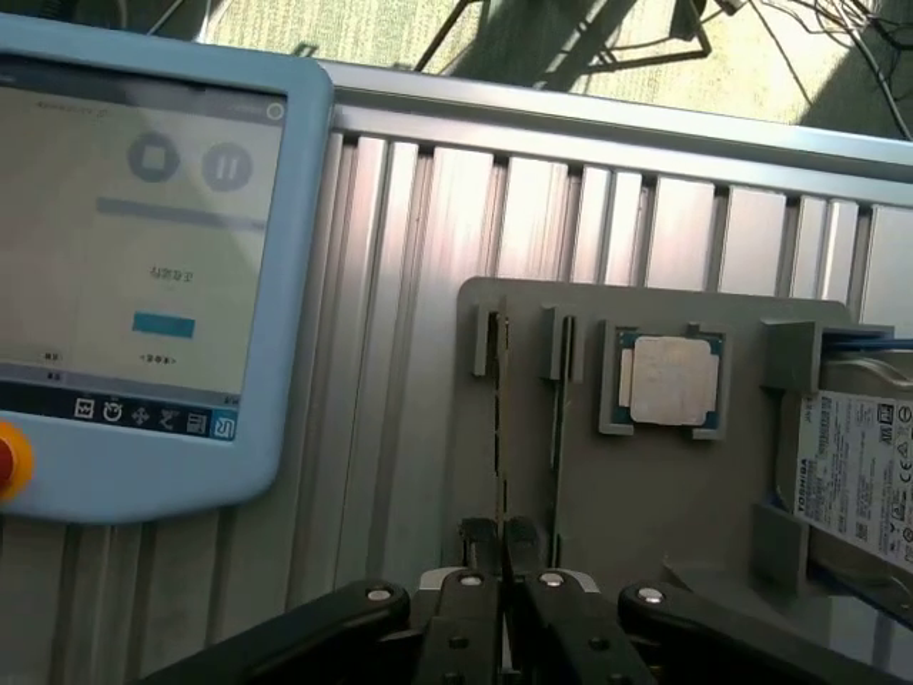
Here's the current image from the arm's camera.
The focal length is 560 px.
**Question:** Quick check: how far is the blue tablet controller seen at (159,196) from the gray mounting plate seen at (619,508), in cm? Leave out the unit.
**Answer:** 27.3

